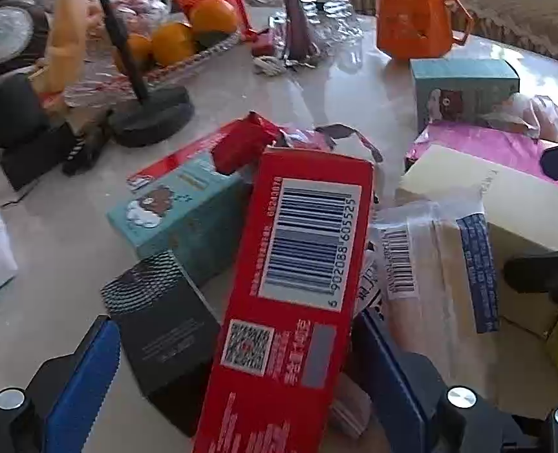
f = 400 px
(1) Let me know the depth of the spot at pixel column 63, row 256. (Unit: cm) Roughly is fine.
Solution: ~27 centimeters.
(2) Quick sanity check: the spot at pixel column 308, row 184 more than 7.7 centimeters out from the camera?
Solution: Yes.
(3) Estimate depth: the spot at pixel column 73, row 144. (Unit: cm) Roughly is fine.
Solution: ~41 centimeters.
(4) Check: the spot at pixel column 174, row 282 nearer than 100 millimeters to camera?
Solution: No.
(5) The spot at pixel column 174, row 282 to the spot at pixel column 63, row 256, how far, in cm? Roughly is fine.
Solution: ~16 centimeters.
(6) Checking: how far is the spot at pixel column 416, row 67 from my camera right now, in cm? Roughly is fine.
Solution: ~28 centimeters.
